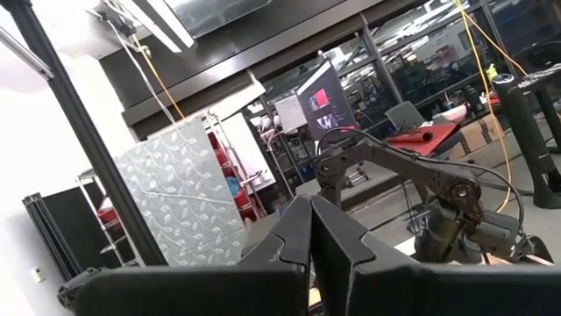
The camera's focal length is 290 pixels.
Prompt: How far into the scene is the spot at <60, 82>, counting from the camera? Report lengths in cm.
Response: 62.9

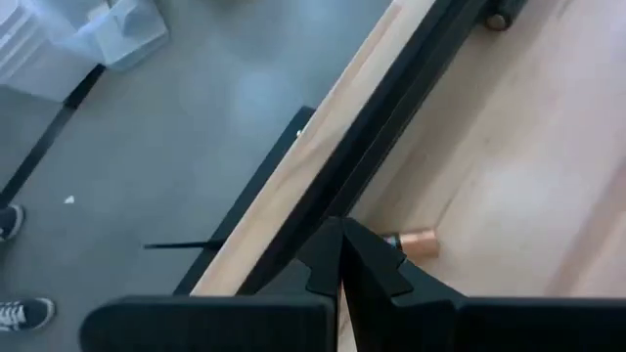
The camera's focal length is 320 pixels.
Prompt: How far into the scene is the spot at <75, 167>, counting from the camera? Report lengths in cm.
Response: 126.6

